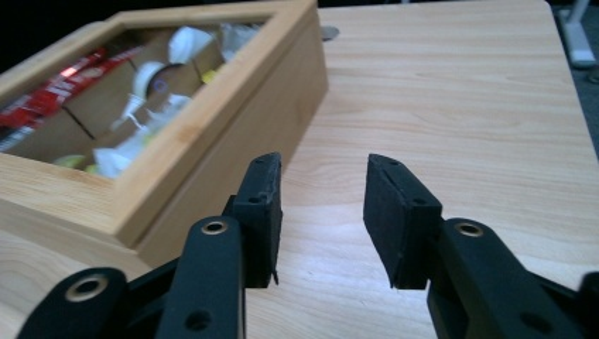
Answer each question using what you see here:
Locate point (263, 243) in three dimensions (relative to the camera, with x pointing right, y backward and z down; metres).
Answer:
(-0.009, -0.075, 0.018)

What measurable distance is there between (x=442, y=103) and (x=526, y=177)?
0.092 m

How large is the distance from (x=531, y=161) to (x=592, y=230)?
5.4 centimetres

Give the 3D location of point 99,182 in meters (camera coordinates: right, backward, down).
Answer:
(-0.088, -0.135, 0.006)

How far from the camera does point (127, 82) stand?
10.49 inches

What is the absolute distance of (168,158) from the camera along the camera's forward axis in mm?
138

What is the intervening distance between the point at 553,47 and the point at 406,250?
0.325m

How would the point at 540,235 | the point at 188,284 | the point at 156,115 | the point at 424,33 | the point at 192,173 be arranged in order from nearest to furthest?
the point at 188,284 < the point at 192,173 < the point at 540,235 < the point at 156,115 < the point at 424,33

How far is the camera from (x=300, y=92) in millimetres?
249

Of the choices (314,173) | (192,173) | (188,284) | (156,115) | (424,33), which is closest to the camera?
(188,284)

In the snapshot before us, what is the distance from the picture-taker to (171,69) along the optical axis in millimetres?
254

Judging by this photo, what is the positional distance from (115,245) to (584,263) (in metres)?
0.224

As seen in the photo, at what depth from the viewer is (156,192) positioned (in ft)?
0.422

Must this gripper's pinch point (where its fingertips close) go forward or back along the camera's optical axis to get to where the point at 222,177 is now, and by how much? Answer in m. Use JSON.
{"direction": "forward", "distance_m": 0.058}

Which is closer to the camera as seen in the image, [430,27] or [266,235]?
[266,235]

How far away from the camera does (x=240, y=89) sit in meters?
0.172

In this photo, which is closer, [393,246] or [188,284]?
[188,284]

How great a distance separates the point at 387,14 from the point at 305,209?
317 millimetres

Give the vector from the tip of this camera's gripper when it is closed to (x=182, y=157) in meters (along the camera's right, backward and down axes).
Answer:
(-0.062, -0.027, -0.012)

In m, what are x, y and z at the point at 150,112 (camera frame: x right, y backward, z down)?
(-0.101, -0.208, -0.039)

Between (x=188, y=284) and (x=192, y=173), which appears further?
(x=192, y=173)

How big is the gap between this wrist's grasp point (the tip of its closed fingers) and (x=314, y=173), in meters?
0.122

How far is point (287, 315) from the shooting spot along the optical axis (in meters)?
0.167

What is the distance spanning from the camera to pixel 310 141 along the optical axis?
10.23 inches

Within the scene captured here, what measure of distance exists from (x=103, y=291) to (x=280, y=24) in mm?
213

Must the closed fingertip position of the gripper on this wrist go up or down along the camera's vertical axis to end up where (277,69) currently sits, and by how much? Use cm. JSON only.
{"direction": "up", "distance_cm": 7.5}

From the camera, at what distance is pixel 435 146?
22.9 cm
